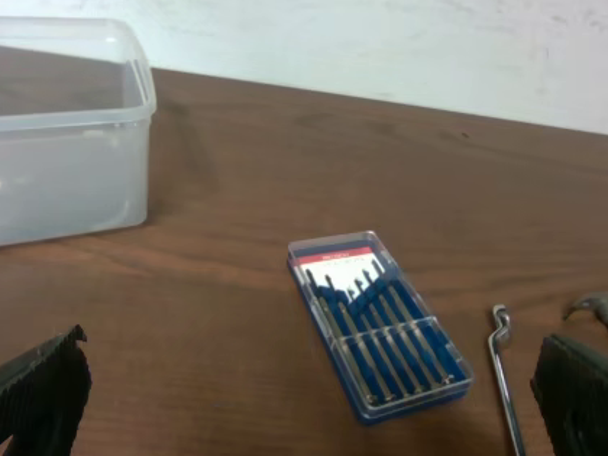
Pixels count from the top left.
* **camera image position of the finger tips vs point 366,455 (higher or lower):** Higher.
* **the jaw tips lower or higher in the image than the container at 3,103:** Lower.
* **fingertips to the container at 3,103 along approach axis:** 30.9 cm.
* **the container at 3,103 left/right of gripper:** Left.
